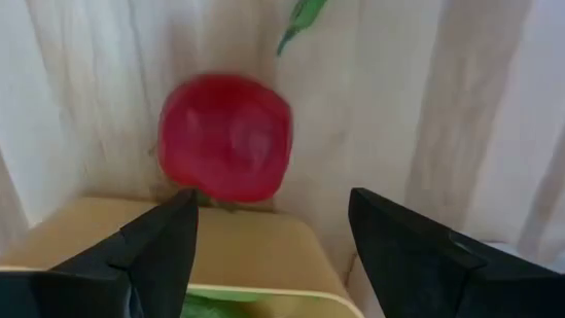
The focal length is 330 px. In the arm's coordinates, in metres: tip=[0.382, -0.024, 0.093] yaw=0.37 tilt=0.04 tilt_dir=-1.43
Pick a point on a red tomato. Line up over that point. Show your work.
Red tomato: at (226, 118)
Where the gripper would land: (265, 144)
Offset right in the image ≈ -0.018 m
Offset up in the image ≈ 0.012 m
Image right, in the arm's axes = (cos(yaw), sin(yaw)) = (cos(0.37), sin(0.37)) = (0.932, 0.362)
Image up, in the arm's axes = (-sin(yaw), cos(yaw)) = (-0.362, 0.932)
Move = offset right × image right + offset up × image up = -0.018 × (0.932, 0.362) + 0.012 × (-0.362, 0.932) = (-0.021, 0.005) m
Goal = tip + move = (0.382, -0.024) + (-0.021, 0.005) = (0.361, -0.019) m
Length of the move = √((-0.021)² + 0.005²) = 0.022 m
Lined up already (within 0.02 m)? 0.022 ≥ 0.02, so no
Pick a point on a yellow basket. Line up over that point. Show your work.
Yellow basket: at (261, 260)
Where the gripper would land: (265, 144)
Offset right in the image ≈ -0.001 m
Offset up in the image ≈ -0.061 m
Image right, in the arm's axes = (cos(yaw), sin(yaw)) = (cos(0.37), sin(0.37)) = (0.932, 0.362)
Image up, in the arm's axes = (-sin(yaw), cos(yaw)) = (-0.362, 0.932)
Move = offset right × image right + offset up × image up = -0.001 × (0.932, 0.362) + (-0.061) × (-0.362, 0.932) = (0.021, -0.057) m
Goal = tip + move = (0.382, -0.024) + (0.021, -0.057) = (0.403, -0.081) m
Length of the move = √(0.021² + (-0.057)²) = 0.061 m
Lined up already (within 0.02 m)? 0.061 ≥ 0.02, so no
